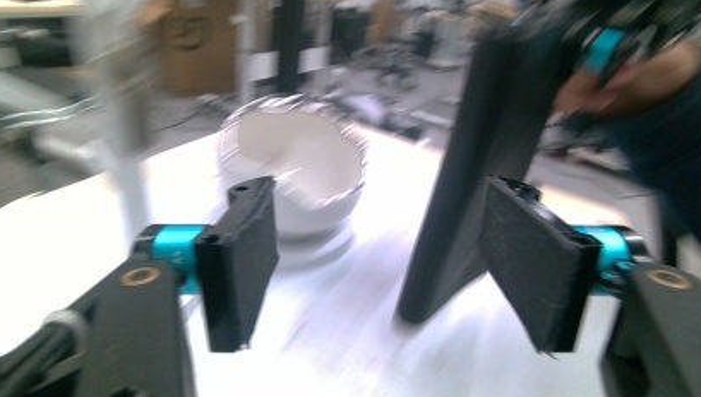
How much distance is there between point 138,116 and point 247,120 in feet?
0.47

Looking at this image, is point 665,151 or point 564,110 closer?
point 564,110

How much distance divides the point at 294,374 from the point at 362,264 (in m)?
0.12

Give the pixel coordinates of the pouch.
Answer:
(487, 124)

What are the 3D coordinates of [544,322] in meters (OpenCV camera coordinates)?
(0.043, 0.028, 0.082)

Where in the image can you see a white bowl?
(291,175)

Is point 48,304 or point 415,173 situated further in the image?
point 415,173

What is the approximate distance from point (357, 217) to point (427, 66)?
3.87 meters

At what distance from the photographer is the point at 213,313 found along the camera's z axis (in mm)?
84

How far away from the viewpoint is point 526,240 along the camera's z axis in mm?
89

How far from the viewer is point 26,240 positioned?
0.982 feet

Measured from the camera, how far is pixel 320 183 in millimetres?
368

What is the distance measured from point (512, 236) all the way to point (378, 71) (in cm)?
377.5

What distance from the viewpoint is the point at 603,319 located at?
0.33 metres

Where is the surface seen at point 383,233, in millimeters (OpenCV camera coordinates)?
(34, 37, 389)

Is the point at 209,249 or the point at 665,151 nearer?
the point at 209,249

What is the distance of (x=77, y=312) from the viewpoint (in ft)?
0.23

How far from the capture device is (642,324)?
0.06m

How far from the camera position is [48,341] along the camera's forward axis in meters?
0.07
